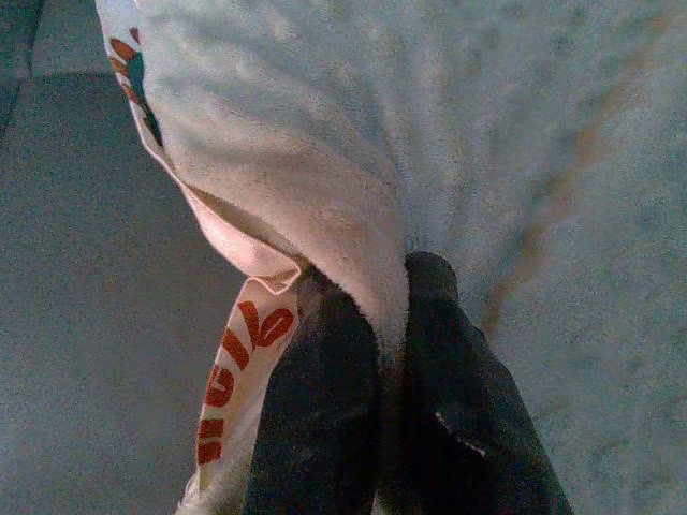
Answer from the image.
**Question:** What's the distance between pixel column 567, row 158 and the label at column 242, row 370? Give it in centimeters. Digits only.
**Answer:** 9.5

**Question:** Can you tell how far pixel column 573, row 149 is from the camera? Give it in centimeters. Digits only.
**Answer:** 11.0

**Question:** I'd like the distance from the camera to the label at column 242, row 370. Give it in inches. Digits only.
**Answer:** 4.0

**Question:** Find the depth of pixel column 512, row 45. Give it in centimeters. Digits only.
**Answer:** 11.7

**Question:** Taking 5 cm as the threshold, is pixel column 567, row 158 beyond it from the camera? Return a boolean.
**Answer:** true

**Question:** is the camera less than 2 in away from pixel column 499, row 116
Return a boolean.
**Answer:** false

